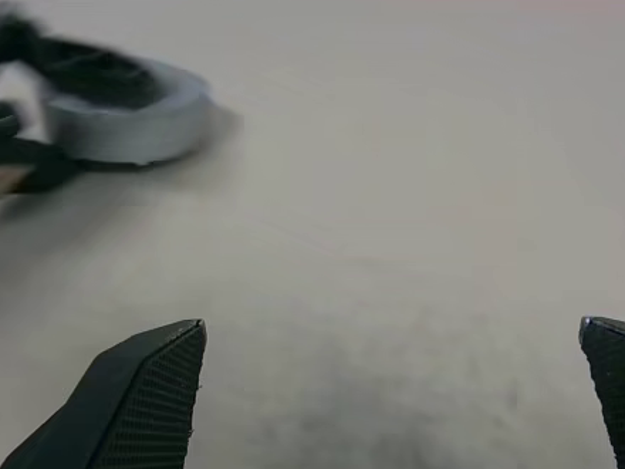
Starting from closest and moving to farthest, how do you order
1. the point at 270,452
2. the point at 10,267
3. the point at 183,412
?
the point at 183,412, the point at 270,452, the point at 10,267

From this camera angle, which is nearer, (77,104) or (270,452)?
(270,452)

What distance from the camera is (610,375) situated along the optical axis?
9.1 centimetres

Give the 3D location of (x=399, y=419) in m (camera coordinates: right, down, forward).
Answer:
(0.027, 0.058, 0.170)

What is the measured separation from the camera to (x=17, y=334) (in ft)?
0.692

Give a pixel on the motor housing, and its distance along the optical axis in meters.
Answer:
(144, 125), 0.277 meters

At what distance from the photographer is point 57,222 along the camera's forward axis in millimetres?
261

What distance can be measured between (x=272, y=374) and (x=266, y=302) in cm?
3.4

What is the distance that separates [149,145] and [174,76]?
4.7 centimetres

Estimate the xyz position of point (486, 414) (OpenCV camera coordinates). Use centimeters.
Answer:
(5.4, 5.6, 16.9)

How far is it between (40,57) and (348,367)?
0.199 meters

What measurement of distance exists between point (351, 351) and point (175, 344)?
0.112 m

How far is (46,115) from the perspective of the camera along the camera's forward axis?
0.283 meters

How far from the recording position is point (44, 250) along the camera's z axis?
0.807 ft

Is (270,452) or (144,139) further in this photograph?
(144,139)

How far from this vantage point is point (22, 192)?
0.267 m

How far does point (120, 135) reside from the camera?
0.906 feet

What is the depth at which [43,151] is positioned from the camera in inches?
10.42
